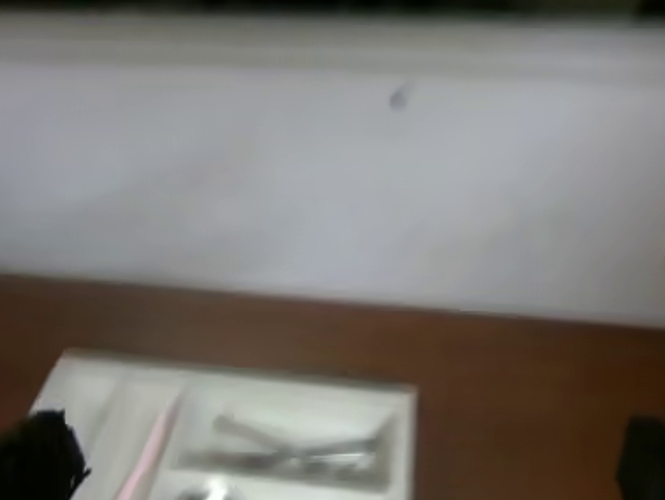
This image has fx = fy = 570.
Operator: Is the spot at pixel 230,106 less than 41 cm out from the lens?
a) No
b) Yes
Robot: a
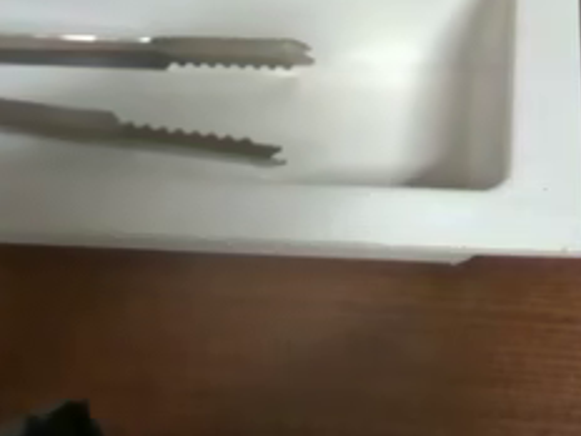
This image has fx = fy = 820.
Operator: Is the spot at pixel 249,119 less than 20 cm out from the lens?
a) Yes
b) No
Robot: b
